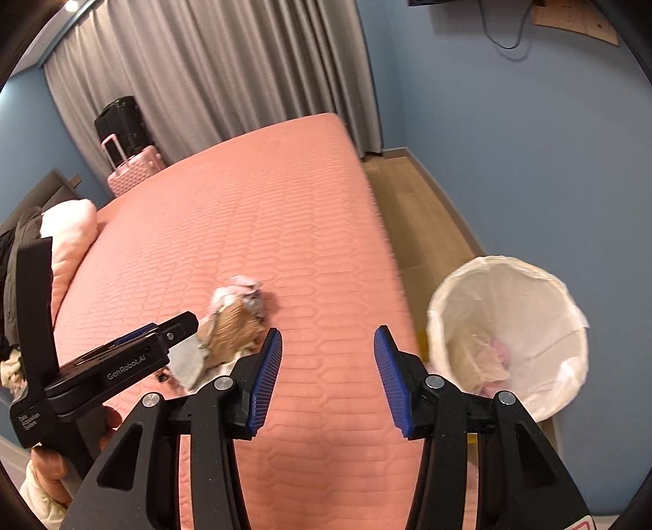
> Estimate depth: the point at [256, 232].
~481 mm
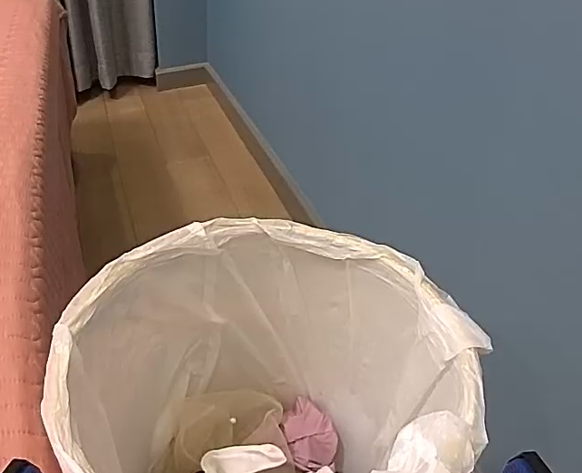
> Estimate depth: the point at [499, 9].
~525 mm
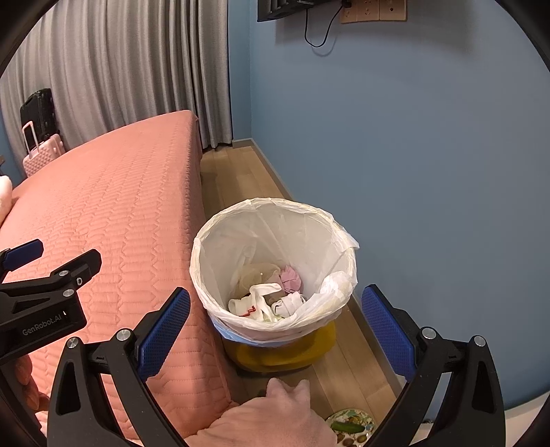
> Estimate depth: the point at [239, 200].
~1204 mm
